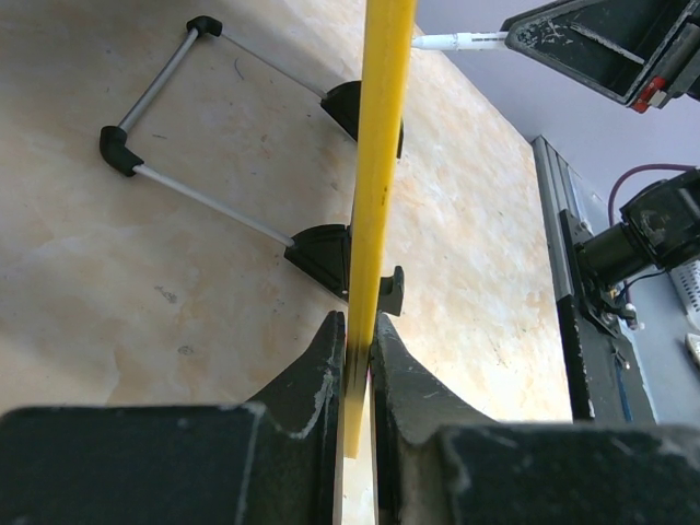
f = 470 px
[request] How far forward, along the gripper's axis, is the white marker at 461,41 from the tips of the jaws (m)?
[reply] 0.200
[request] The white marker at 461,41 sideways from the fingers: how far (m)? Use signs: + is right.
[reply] 0.061
